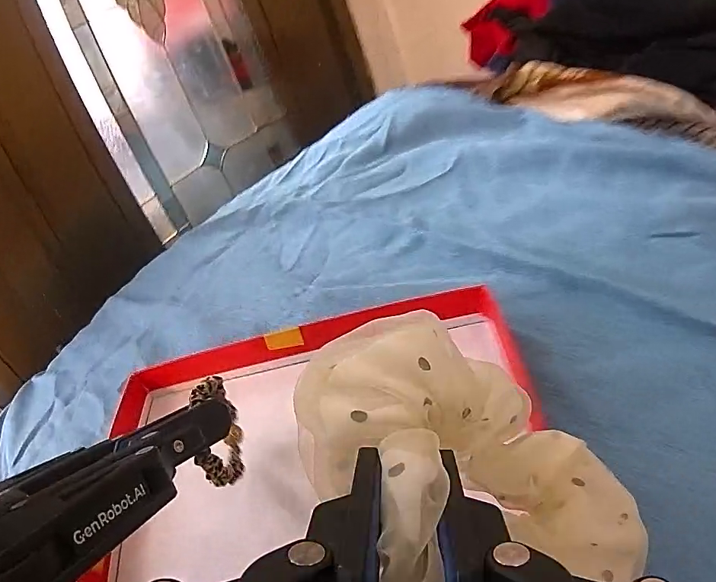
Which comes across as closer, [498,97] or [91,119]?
[498,97]

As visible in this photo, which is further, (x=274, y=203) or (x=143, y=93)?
(x=143, y=93)

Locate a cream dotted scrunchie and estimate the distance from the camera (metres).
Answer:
[430, 401], 0.134 metres

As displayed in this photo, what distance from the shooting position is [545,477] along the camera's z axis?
0.12 meters

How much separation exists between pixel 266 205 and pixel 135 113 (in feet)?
1.45

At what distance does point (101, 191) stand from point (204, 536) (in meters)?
0.71

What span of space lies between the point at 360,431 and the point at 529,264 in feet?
0.79

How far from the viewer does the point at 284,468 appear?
0.813ft

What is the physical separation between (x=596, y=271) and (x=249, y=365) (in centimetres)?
25.3

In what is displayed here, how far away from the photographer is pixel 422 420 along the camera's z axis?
128 millimetres

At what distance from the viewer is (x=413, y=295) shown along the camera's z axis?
1.113 feet

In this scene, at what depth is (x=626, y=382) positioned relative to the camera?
230 millimetres

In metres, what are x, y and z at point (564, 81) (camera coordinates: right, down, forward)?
(0.237, -0.257, 0.480)

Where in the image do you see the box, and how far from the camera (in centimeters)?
(286, 342), 30.9 centimeters

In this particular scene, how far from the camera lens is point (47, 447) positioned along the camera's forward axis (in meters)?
0.34

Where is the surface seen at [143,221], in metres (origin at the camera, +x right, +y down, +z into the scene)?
(-0.405, -0.138, 0.813)

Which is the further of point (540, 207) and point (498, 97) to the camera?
point (498, 97)

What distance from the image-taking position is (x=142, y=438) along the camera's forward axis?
172mm

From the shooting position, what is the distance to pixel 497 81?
521 mm

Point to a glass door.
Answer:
(126,6)
